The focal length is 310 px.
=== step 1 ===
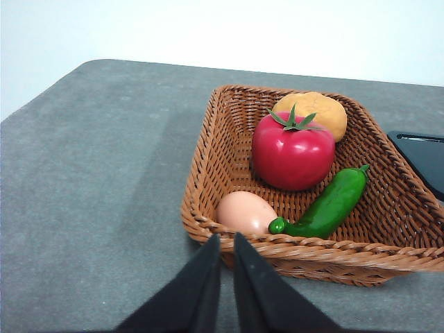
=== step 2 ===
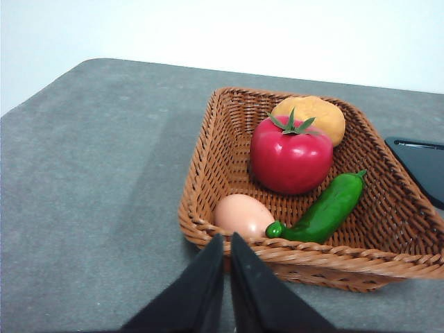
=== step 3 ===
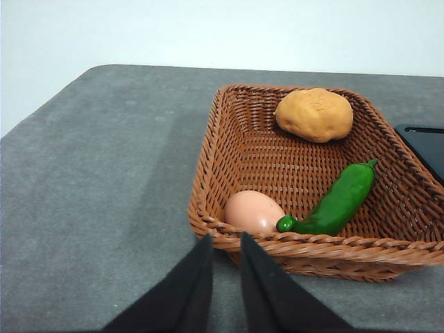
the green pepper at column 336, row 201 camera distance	27cm.
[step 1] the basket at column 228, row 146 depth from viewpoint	37cm.
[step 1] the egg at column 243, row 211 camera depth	24cm.
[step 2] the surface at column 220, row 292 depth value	11cm.
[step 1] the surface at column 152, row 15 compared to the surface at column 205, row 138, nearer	The surface at column 205, row 138.
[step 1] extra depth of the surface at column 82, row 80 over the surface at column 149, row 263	32cm.
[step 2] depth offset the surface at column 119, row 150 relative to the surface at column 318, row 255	19cm.
